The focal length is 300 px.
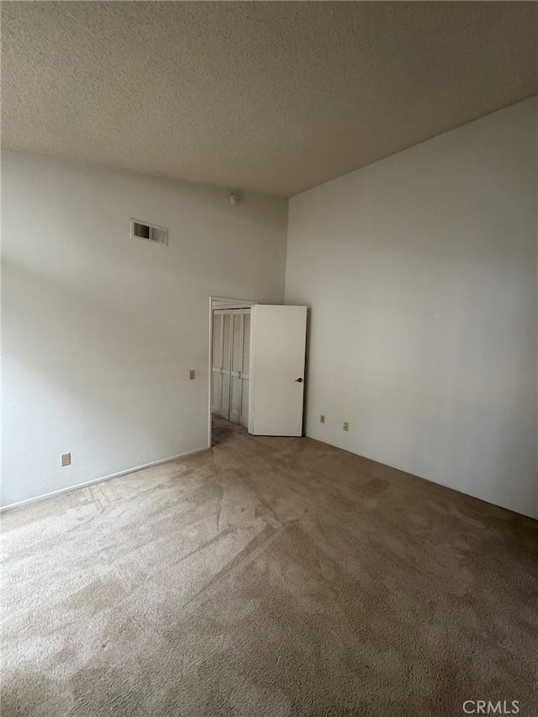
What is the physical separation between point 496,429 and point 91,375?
3.79 meters

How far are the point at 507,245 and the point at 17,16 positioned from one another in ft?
11.6

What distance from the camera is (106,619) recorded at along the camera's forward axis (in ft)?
5.14

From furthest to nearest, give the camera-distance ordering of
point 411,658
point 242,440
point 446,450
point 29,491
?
point 242,440 > point 446,450 > point 29,491 > point 411,658

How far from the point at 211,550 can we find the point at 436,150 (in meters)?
4.07

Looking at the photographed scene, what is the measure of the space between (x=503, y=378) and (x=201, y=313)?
123 inches

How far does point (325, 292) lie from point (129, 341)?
8.34 feet

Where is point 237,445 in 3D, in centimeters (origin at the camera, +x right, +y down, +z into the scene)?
(-42, 116, 392)

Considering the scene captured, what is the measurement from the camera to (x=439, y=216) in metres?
2.97

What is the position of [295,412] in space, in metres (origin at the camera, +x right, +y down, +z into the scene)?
(0.38, 0.78, 4.30)

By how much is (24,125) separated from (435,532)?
4279 millimetres

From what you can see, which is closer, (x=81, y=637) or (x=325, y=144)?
(x=81, y=637)

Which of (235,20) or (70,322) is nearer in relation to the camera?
(235,20)

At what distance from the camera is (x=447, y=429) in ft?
9.80

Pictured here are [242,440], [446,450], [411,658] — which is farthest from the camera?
[242,440]

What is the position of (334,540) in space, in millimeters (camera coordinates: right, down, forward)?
(489, 1352, 2191)

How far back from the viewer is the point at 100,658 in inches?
54.1

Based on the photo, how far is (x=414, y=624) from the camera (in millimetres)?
1581

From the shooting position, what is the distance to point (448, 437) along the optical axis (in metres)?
2.99

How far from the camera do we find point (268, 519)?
2.40 m

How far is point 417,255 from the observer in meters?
3.14

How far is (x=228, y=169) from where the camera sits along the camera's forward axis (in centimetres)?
306

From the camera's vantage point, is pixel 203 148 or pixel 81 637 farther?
pixel 203 148
